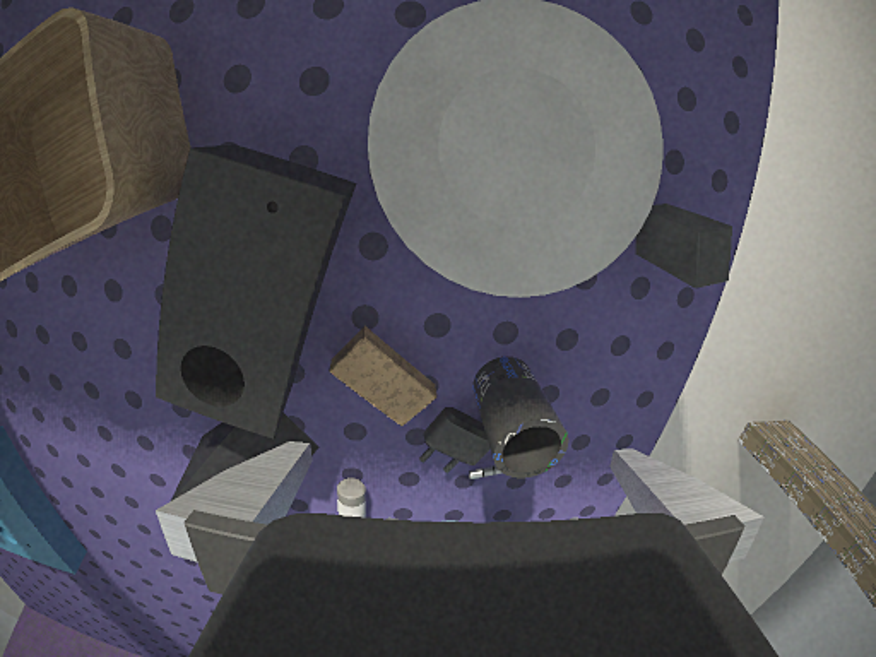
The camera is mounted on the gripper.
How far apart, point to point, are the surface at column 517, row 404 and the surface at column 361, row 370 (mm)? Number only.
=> 81
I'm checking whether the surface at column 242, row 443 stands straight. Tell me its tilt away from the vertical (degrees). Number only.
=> 45
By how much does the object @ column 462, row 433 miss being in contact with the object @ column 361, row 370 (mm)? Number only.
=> 14
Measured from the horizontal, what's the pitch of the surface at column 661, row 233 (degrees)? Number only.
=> 90
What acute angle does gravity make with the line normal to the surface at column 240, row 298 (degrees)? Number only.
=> 0
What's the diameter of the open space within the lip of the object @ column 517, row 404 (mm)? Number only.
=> 30
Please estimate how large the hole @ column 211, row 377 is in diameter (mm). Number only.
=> 32
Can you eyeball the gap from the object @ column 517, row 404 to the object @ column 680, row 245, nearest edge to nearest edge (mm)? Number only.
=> 90
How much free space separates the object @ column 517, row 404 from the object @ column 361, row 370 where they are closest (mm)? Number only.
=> 22
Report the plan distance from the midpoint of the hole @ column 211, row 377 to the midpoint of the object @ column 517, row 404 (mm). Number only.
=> 152
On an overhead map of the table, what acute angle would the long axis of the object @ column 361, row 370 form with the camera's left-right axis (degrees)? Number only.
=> 47
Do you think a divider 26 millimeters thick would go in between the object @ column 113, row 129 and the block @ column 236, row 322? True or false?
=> false
